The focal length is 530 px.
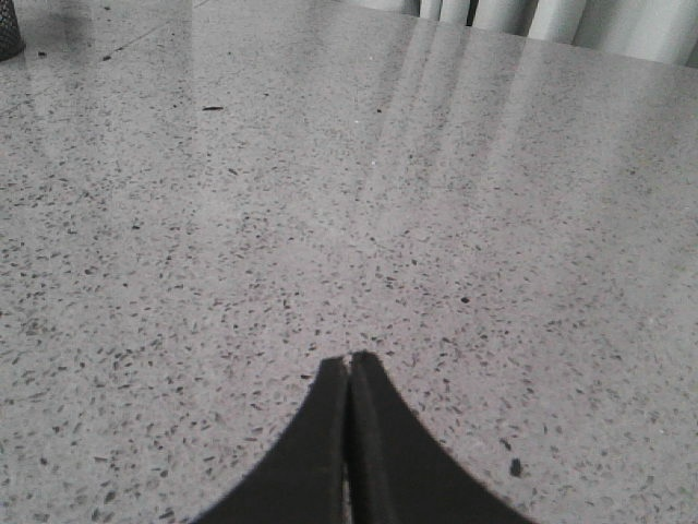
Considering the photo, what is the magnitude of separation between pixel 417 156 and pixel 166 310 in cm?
17.3

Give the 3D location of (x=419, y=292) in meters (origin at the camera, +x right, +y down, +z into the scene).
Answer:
(0.026, 0.016, 0.209)

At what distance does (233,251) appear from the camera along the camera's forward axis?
0.698 feet

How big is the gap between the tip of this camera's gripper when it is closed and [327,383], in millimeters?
21

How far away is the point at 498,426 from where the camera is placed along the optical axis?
16.4 cm

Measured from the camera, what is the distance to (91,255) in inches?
7.83

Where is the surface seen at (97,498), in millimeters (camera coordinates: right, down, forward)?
(-62, 60, 131)

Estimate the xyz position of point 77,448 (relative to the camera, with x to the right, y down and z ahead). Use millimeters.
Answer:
(-72, 51, 140)

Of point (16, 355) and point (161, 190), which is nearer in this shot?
point (16, 355)

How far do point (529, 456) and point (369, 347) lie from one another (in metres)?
0.059

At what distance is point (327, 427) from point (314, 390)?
0.013 metres

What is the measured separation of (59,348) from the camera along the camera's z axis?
6.47 inches

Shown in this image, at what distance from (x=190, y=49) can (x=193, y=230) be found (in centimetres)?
21.9

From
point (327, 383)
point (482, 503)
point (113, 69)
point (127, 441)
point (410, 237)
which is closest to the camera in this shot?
point (482, 503)

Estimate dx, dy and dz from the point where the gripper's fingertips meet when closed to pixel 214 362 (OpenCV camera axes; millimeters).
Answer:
(-44, 3, 51)

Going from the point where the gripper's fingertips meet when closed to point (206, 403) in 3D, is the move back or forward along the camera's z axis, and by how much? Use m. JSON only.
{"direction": "forward", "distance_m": 0.039}

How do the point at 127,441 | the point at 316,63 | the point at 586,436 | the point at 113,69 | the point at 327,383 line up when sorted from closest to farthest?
the point at 327,383 < the point at 127,441 < the point at 586,436 < the point at 113,69 < the point at 316,63

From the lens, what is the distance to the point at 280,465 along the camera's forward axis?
74 millimetres

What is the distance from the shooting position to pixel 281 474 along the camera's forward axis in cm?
7.2

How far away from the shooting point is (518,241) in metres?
0.247

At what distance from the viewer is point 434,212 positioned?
25.8cm

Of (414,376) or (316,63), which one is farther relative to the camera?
(316,63)

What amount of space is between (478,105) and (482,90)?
34mm

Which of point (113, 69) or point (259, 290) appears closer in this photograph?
point (259, 290)

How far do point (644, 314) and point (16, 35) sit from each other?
0.382 meters

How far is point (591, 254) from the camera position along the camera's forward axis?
24.7cm

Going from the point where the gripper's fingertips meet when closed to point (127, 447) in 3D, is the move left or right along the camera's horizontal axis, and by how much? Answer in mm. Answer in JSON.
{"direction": "left", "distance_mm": 60}
